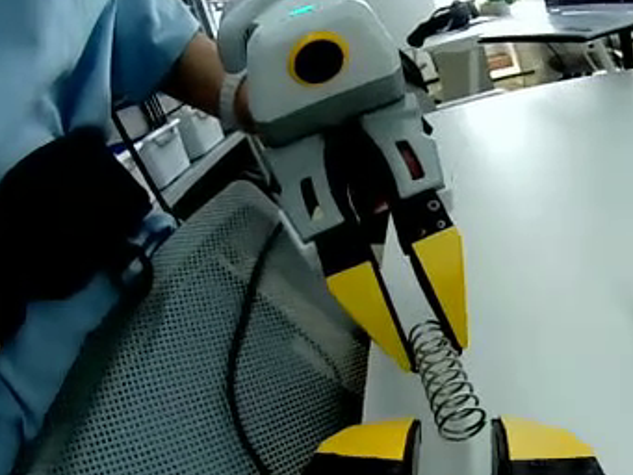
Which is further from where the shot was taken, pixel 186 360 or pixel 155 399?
pixel 186 360

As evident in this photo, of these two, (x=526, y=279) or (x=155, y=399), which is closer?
(x=155, y=399)

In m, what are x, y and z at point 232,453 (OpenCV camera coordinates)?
(-0.060, 0.128, 0.213)

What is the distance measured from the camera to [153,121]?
7.266 feet

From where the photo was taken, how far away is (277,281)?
0.322 metres

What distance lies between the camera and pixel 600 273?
0.233m

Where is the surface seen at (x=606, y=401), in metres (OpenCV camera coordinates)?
(0.153, 0.096, 0.161)

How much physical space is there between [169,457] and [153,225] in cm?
15.0

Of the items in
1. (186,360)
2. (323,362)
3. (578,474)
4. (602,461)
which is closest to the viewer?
(578,474)

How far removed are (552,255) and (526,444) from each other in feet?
0.797

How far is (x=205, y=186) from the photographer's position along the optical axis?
1.997 metres

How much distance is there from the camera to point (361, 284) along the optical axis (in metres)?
0.157

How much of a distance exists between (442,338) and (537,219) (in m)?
0.238

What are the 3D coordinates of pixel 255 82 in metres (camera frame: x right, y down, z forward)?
(-0.032, -0.069, 0.170)

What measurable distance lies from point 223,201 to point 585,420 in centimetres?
28.9

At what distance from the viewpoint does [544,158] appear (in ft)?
1.309

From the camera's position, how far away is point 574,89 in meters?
0.551

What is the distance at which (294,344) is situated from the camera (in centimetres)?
29.9

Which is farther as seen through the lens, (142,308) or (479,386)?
(142,308)

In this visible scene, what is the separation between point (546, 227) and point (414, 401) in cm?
19.7

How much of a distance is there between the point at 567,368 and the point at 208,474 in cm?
22.5

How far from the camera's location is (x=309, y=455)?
0.790ft

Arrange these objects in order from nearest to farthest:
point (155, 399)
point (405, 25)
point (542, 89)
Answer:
point (155, 399) → point (542, 89) → point (405, 25)
